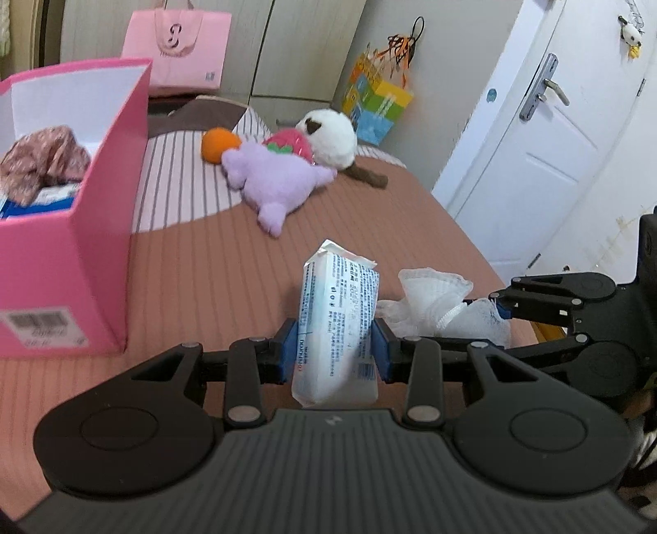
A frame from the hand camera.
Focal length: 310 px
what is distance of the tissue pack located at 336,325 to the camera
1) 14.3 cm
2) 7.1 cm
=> 1) 14.3 cm
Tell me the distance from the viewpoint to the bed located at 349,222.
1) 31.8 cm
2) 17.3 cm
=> 1) 31.8 cm
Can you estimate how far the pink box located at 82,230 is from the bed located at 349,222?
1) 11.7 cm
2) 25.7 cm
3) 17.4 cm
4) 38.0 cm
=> 2) 25.7 cm
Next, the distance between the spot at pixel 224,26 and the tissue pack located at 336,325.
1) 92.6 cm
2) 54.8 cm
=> 1) 92.6 cm
